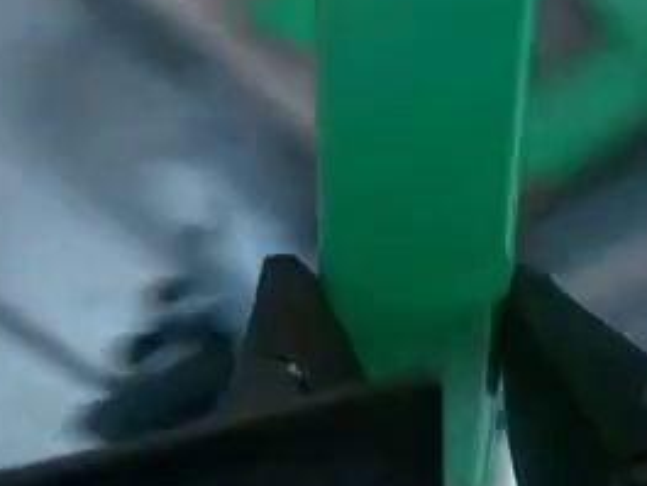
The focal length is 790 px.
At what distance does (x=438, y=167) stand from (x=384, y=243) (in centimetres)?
1.1

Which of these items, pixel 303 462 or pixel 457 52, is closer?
pixel 303 462

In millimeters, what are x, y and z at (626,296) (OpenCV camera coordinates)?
(98, 18, 247)

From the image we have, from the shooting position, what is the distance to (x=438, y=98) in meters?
0.083

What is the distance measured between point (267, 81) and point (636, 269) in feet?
0.425

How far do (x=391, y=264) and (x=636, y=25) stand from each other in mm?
141

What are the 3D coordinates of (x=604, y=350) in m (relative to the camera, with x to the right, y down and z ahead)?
(0.028, 0.011, 0.078)

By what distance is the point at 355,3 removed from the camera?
80 millimetres

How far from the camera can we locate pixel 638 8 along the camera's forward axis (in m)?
0.193

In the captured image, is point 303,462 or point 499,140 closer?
point 303,462

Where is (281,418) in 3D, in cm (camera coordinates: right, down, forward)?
(-0.2, 0.9, 4.4)

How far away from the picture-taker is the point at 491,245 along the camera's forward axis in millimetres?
89

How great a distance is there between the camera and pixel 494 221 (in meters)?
0.088

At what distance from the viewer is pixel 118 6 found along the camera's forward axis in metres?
0.246

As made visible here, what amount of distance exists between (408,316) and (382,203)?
0.015m

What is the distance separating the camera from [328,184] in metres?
0.089

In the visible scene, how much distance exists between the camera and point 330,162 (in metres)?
0.087

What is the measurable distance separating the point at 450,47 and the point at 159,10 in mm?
183

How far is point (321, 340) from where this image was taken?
0.257ft
